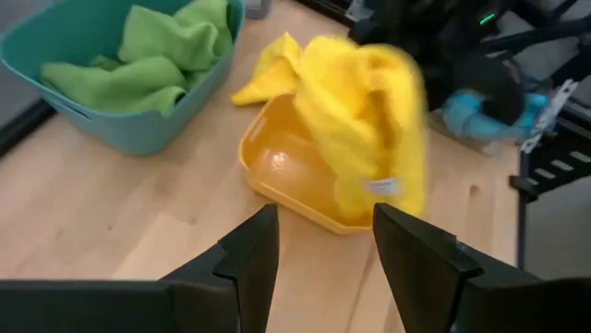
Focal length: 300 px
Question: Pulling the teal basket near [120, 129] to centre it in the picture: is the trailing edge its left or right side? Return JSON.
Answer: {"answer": "left"}

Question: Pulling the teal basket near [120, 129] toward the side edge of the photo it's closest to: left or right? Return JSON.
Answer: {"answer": "left"}

